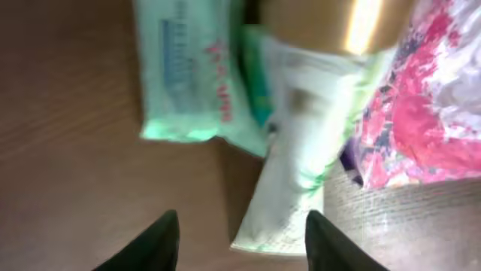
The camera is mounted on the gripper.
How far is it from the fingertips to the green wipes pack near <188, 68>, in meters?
The fingertips are 0.075m from the green wipes pack near <188, 68>.
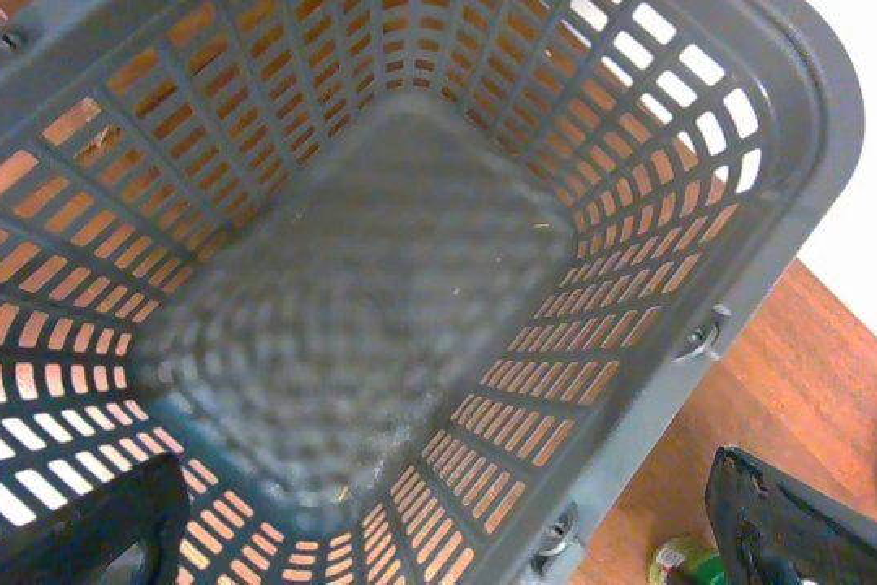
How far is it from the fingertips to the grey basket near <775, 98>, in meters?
The fingertips are 0.265m from the grey basket near <775, 98>.
